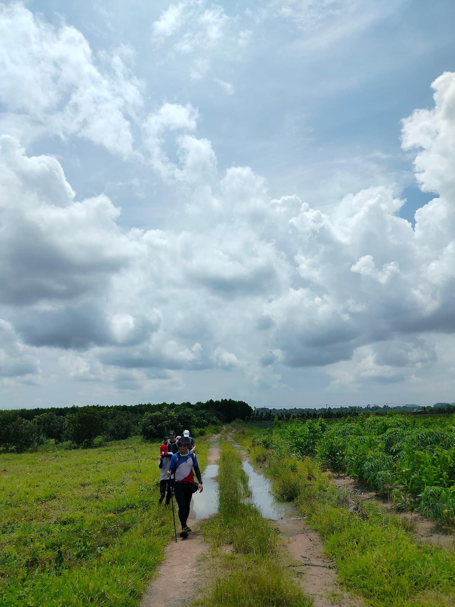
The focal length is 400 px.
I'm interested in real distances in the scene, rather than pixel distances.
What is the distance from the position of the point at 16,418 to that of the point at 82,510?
2720 cm

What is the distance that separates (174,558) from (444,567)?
4621 mm

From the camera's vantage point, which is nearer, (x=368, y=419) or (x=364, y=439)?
(x=364, y=439)

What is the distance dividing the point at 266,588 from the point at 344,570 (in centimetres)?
162

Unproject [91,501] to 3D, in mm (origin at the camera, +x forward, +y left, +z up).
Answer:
(12766, 4400, -6401)

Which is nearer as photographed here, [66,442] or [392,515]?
[392,515]

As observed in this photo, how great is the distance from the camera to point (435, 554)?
609 cm

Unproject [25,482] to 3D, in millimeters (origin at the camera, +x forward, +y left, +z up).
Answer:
(17031, 8717, -7700)

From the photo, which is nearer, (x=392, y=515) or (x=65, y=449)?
(x=392, y=515)

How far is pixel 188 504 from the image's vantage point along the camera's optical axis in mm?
9180

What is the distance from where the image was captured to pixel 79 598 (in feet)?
17.8

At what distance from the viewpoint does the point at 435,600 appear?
491cm

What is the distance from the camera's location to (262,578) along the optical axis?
5.54 metres

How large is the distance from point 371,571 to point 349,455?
647cm

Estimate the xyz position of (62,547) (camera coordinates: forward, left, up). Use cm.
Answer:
(778, 325, -480)

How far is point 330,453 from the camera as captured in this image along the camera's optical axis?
49.9 ft

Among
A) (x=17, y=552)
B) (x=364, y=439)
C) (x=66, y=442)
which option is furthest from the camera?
(x=66, y=442)

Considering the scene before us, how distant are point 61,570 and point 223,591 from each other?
3175 mm

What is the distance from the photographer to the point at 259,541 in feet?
24.7

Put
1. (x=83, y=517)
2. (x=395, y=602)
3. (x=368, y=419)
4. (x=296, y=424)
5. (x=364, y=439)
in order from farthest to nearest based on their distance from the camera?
(x=296, y=424), (x=368, y=419), (x=364, y=439), (x=83, y=517), (x=395, y=602)

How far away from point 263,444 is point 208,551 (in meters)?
22.5

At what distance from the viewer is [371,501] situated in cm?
1020

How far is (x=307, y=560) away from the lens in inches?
284
